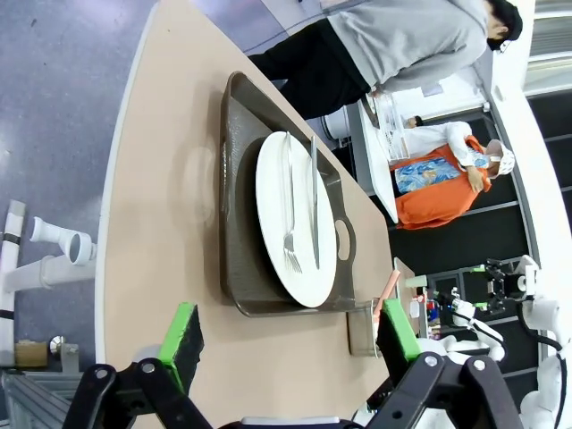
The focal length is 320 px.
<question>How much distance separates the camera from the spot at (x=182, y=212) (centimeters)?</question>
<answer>The depth is 28.8 centimeters.</answer>
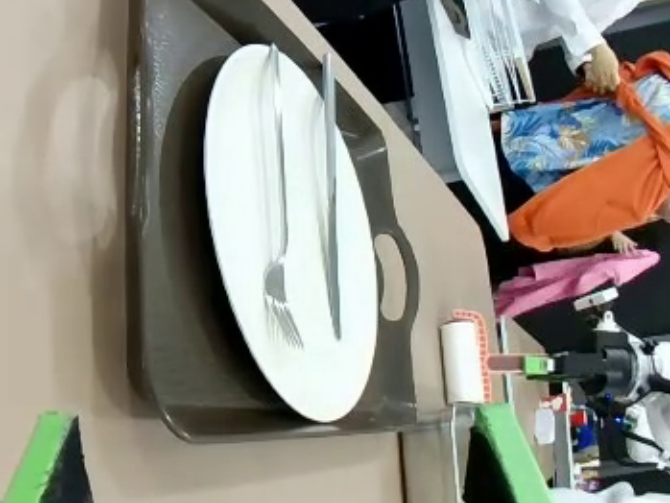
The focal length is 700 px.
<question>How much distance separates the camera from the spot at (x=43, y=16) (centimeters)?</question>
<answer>The depth is 29.0 centimeters.</answer>
